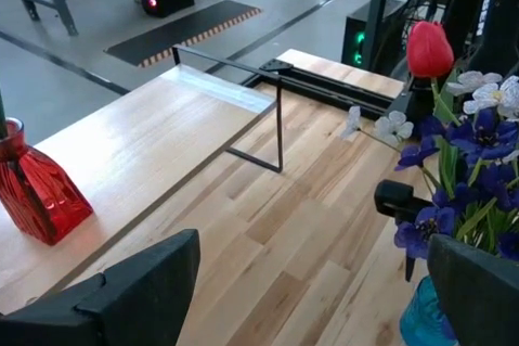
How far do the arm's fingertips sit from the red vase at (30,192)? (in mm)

304 mm

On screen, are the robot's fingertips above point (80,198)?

no

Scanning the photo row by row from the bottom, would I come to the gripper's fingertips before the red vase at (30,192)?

yes

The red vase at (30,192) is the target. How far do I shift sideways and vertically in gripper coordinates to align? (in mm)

235 mm left, 51 mm down

